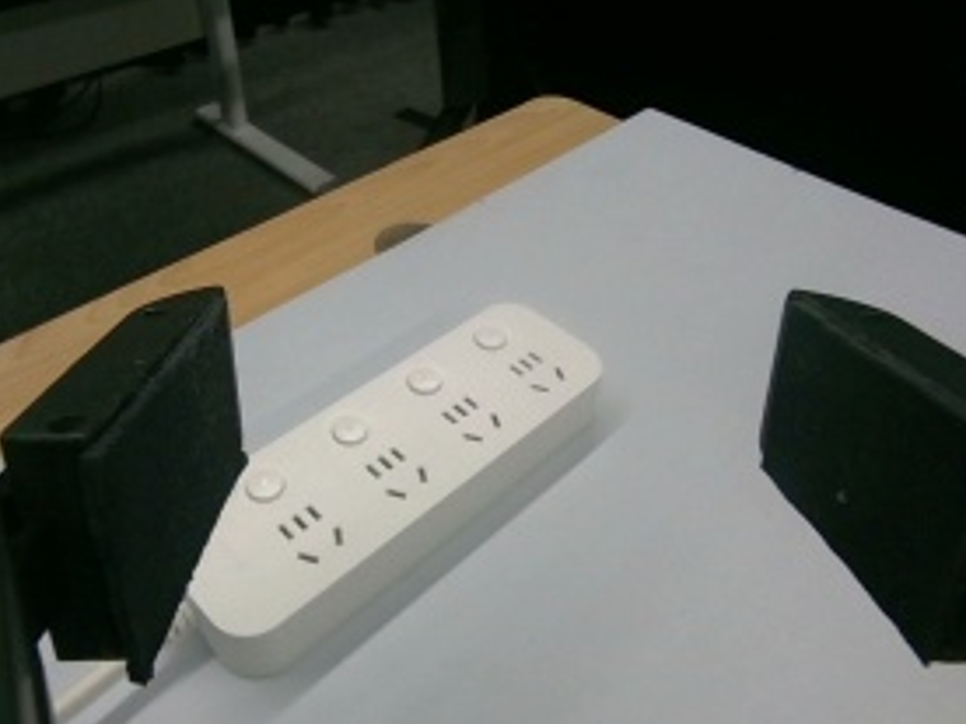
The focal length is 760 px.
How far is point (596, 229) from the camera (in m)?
0.49
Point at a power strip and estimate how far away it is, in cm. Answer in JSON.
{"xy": [407, 477], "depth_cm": 30.0}
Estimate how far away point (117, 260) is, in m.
1.57
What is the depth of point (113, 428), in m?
0.07
